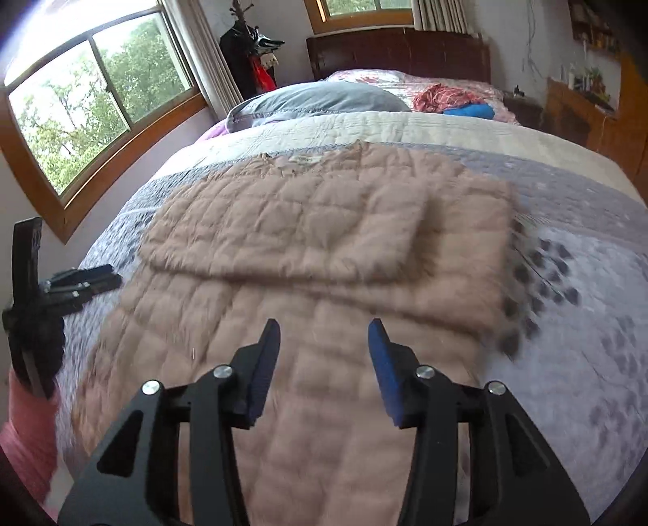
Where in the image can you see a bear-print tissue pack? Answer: Not found
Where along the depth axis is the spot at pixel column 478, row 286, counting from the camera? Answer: About 7 inches
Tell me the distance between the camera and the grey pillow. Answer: About 30 inches
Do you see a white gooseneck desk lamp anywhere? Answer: No
